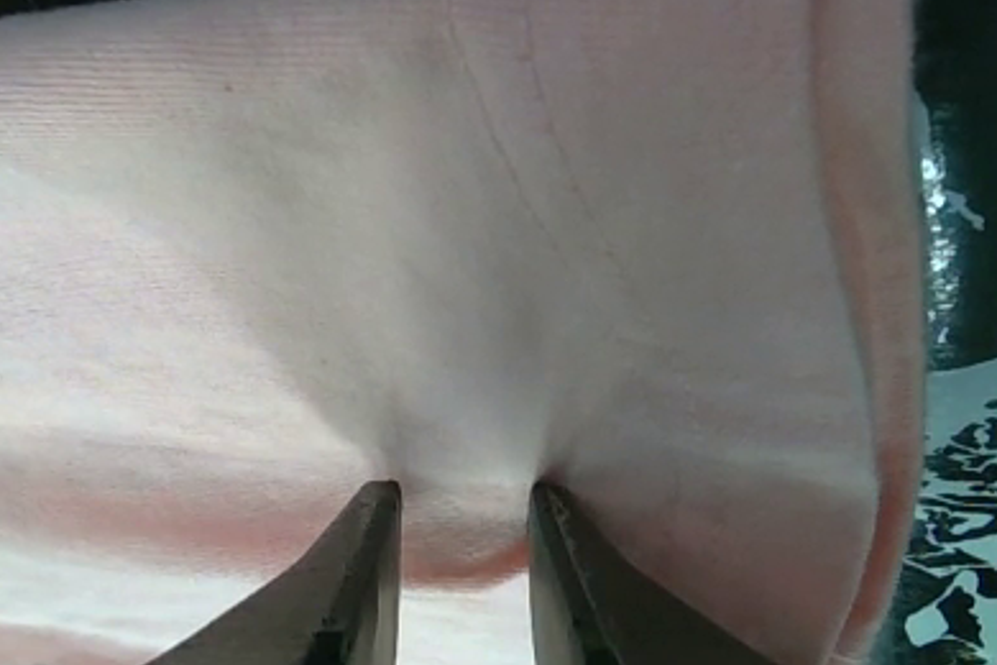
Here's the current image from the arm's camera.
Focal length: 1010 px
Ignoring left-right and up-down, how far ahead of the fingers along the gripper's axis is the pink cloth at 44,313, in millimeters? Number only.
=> 14
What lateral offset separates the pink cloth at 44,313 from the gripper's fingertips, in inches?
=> left: 2.3
